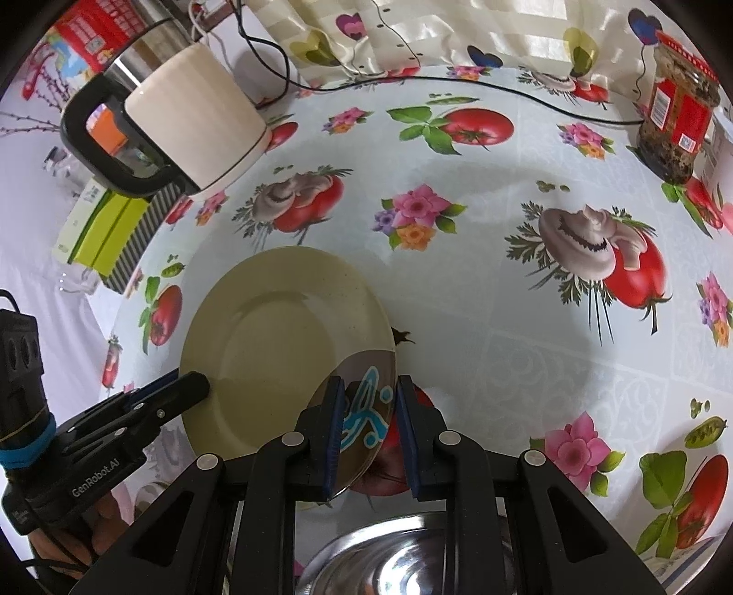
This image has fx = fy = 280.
(1) I want to know how far the spot at pixel <401, 234> is from the camera.
[A] 7 inches
[B] 3 inches
[C] 13 inches
Solution: A
(2) Would the spot at pixel <515, 146> be more than 20 inches from the camera in this shot?
[A] No
[B] Yes
Solution: A
(3) What's the distance from my viewpoint to the spot at pixel <294, 213>?
[A] 9 inches
[B] 13 inches
Solution: A
(4) depth check: the spot at pixel <146, 268> vs the spot at pixel <247, 261>, which is farther
[A] the spot at pixel <146, 268>
[B] the spot at pixel <247, 261>
Solution: A
(5) So how far is the spot at pixel <320, 534> from the spot at pixel <294, 213>?
[A] 15 inches
[B] 6 inches
[C] 9 inches
[D] 24 inches
Solution: C
